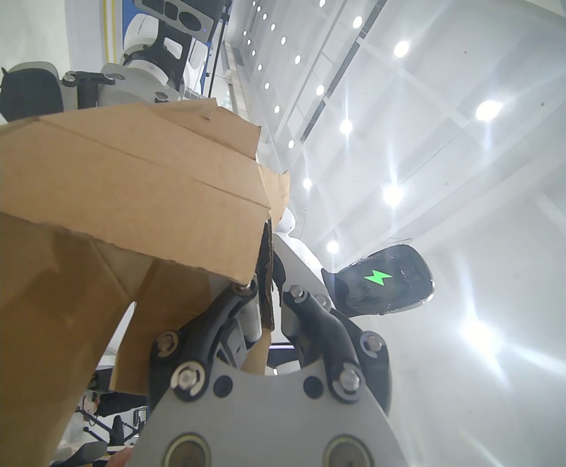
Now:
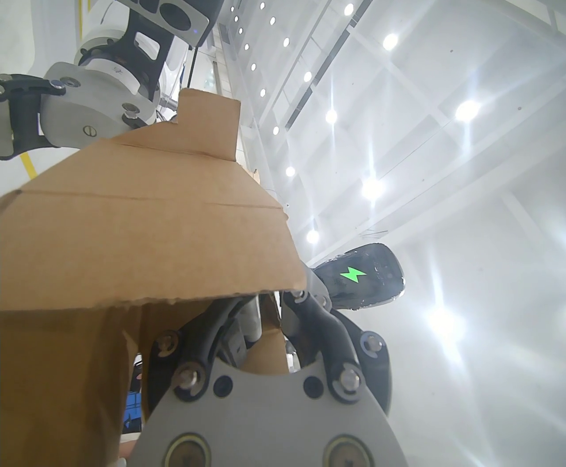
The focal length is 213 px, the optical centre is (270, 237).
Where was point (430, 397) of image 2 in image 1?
[467, 415]
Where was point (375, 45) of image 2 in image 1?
[386, 53]
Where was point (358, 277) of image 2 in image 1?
[383, 279]
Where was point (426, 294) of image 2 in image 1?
[459, 304]
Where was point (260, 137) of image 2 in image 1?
[276, 151]
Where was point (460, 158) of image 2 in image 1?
[484, 158]
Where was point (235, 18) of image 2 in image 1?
[248, 42]
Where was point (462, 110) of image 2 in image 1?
[482, 110]
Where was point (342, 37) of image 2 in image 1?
[352, 49]
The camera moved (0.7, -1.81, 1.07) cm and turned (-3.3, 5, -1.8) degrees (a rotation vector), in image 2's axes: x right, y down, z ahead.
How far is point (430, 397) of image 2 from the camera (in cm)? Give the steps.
Same point in image 1: (467, 415)
Lens distortion: too large to triangulate
Depth ≈ 326.6 cm
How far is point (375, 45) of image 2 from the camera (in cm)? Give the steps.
Same point in image 1: (386, 53)
Lens distortion: too large to triangulate
Depth ≈ 408.5 cm
